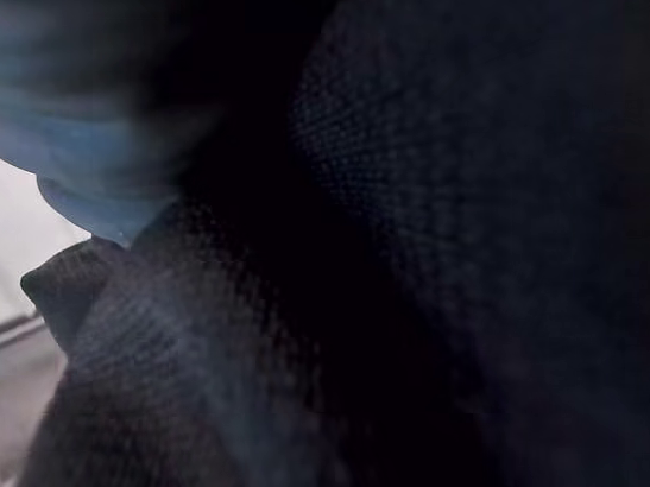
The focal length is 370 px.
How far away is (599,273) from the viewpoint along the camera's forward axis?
0.125ft

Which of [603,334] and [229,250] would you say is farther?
[229,250]

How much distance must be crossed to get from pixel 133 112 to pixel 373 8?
40 millimetres

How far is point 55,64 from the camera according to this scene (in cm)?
5.3

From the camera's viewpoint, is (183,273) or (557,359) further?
(183,273)

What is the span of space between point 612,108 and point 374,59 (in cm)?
2.9

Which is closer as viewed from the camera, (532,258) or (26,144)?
(532,258)

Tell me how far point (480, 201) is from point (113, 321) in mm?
60

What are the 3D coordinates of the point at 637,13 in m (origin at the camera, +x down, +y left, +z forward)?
(-0.021, -0.029, 0.037)

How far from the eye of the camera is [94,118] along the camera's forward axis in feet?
0.200

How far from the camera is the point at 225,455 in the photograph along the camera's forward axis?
4.6 centimetres

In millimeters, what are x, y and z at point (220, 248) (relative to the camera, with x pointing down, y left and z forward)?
(1, 17, 60)

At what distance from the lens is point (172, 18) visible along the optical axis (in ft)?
0.178

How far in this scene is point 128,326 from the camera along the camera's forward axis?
2.38 inches

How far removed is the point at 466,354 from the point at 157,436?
0.043 meters

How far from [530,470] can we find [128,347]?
0.057 m

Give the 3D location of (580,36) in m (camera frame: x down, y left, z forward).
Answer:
(-0.020, -0.025, 0.039)

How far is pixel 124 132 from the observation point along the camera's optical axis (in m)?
0.062

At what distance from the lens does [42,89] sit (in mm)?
57

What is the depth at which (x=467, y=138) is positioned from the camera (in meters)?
0.046

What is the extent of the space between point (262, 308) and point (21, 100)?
0.169 ft
